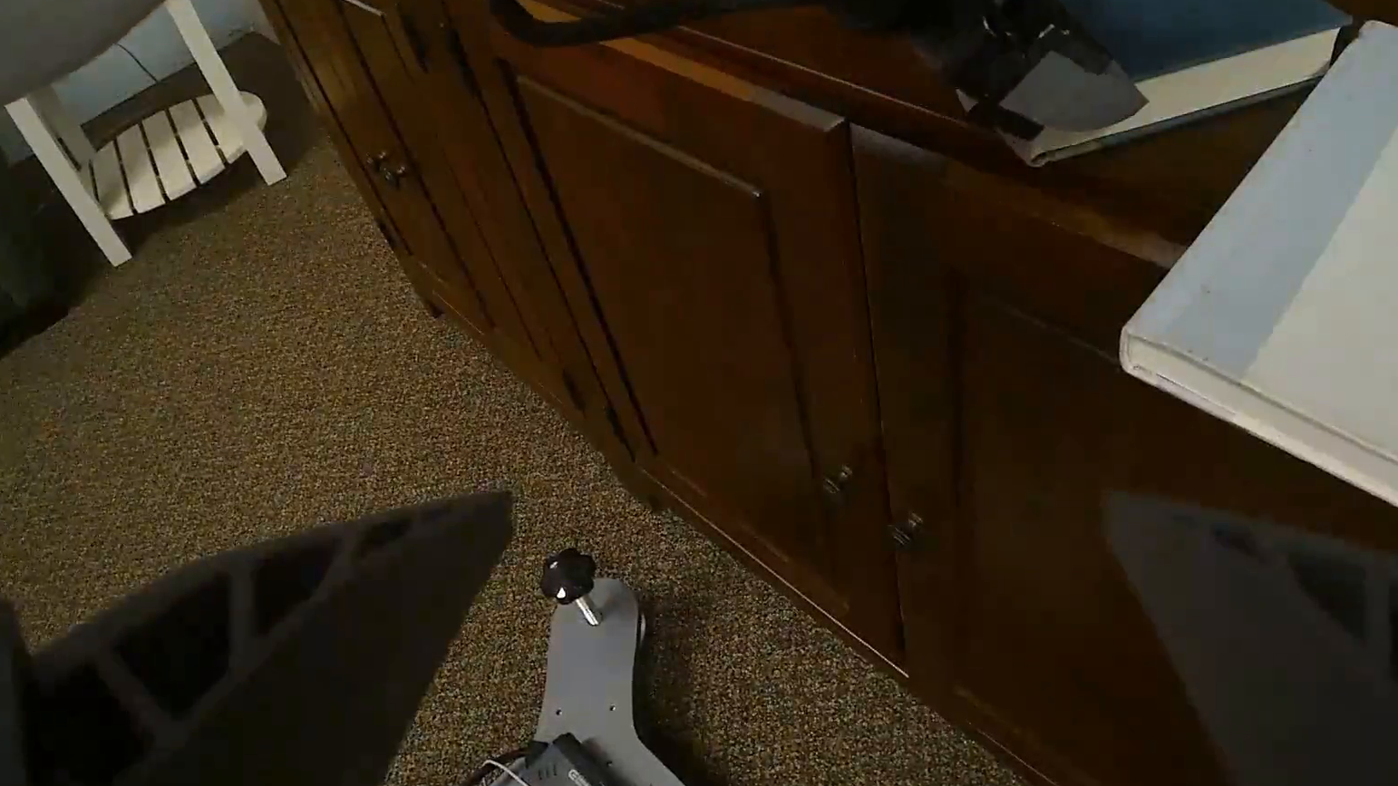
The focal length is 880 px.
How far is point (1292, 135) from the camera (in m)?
0.33
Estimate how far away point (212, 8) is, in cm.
235.8
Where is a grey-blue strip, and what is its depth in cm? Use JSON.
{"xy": [1246, 266], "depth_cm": 28.1}
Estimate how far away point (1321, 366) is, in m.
0.25
